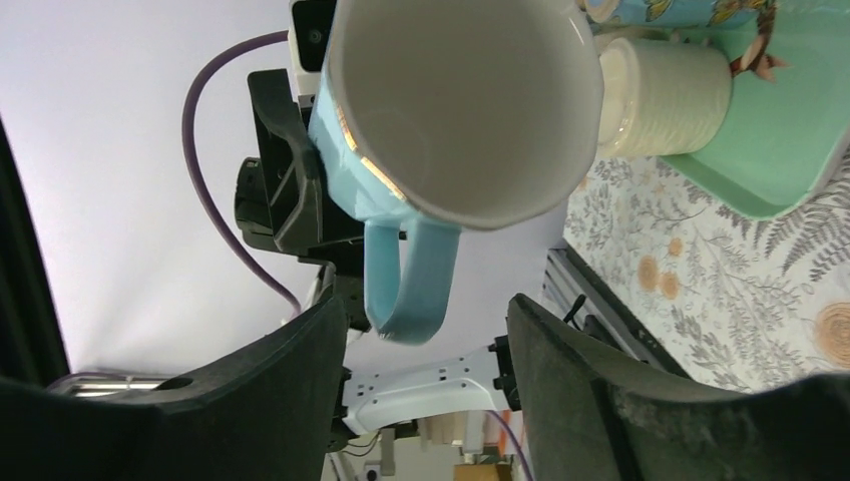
Q: Toward the mug at (458, 104): must the tray at (769, 160) shift left or right in the frame?
A: left
Q: Is the tray at (769, 160) at a larger or smaller distance from the camera than the mug at (458, 104)? Say farther or closer.
A: farther
